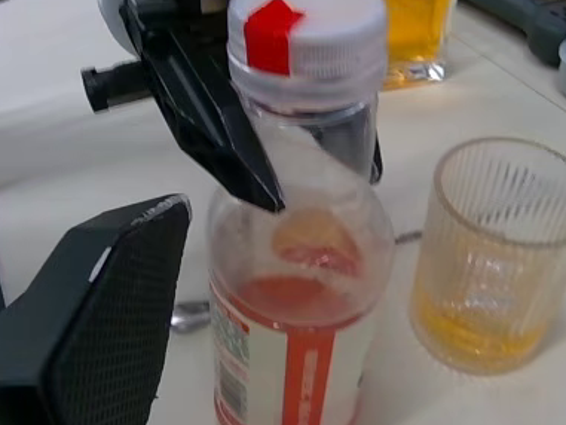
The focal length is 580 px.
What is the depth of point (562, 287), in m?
0.245
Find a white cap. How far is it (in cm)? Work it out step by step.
Pixel: (305, 28)
Edge pixels: (229, 41), (385, 41)
Span in the image = 385 − 229 = 156 px
Real span ≈ 3.6 cm
Distance = focal length × real span ÷ span in the image = 580 × 3.6 ÷ 156 = 13.4 cm
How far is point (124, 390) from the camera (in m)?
0.073
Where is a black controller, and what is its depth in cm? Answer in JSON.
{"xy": [542, 11], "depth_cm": 48.3}
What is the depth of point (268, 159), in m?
0.151
